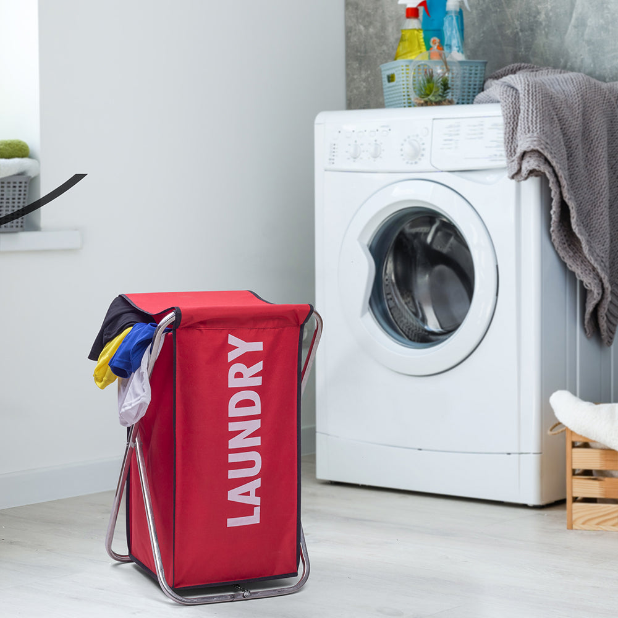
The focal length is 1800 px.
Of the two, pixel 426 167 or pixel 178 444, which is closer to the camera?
pixel 178 444

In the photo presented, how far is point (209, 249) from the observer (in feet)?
17.1

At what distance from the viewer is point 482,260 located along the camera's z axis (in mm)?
4354

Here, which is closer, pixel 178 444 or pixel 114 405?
pixel 178 444

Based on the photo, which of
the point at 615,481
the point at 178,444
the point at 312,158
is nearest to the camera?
the point at 178,444

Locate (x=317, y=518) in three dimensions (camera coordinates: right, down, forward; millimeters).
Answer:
(20, 492, 4245)

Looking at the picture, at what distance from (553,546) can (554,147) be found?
3.07 feet

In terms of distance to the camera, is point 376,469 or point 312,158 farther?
point 312,158

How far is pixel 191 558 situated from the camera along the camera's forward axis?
3.11 m

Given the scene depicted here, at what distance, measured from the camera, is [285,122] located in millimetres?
5581

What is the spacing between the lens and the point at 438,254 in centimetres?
465

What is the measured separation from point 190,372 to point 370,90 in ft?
9.56

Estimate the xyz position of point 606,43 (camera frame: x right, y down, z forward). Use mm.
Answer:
(805, -718, 4882)

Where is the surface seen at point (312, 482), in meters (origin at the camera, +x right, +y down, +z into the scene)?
(0.01, 0.48, 4.99)

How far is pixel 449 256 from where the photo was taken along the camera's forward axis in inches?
182

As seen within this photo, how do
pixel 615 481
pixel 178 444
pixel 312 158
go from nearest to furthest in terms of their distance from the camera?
1. pixel 178 444
2. pixel 615 481
3. pixel 312 158

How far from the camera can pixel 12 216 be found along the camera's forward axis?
4.40m

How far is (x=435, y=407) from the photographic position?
15.0 ft

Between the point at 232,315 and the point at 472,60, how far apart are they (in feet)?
7.13

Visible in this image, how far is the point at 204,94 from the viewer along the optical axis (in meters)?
5.17

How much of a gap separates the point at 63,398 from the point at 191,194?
2.56 ft

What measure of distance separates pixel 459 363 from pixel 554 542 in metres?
0.75

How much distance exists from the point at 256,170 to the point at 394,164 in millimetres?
917
